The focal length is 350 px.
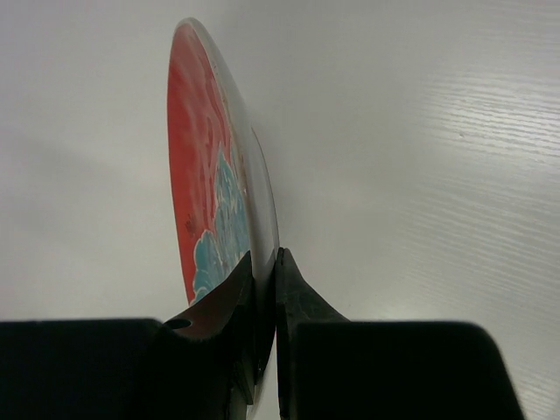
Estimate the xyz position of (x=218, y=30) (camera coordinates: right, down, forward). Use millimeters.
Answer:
(-51, -146, 275)

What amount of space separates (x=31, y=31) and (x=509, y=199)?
45.5 centimetres

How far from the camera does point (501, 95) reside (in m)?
0.213

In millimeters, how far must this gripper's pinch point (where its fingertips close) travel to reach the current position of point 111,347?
117

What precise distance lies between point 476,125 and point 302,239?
140 millimetres

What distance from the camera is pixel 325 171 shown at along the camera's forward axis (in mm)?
255

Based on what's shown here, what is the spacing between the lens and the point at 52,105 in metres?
0.347

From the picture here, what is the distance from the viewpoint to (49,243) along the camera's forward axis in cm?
36.5

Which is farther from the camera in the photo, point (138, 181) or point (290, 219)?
point (138, 181)

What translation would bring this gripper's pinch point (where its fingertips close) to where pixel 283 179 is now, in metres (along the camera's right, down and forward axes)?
(0.007, -0.044, 0.116)

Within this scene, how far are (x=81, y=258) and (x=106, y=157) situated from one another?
0.108 meters

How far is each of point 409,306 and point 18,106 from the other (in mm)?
429

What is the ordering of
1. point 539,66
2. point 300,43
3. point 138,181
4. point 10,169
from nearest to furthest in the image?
1. point 539,66
2. point 300,43
3. point 138,181
4. point 10,169

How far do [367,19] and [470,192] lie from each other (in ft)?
0.447

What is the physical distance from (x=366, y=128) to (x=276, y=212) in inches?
3.58

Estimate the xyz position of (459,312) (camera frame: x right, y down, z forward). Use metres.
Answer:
(0.120, 0.068, 0.232)

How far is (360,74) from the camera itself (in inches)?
9.48

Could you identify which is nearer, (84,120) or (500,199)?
(500,199)

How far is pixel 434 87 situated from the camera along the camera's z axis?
226 millimetres

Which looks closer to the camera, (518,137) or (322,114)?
(518,137)

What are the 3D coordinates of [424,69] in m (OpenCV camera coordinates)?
(0.095, -0.094, 0.227)

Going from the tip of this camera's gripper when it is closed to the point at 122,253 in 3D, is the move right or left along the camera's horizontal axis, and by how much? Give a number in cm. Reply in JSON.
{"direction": "left", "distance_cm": 14.6}

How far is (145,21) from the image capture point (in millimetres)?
298

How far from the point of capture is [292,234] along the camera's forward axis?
267 millimetres

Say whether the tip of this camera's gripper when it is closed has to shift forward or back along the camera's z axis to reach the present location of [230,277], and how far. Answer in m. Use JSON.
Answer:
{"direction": "back", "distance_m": 0.040}

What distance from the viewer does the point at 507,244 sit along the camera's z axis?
21.9 centimetres

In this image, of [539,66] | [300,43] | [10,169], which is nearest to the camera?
[539,66]
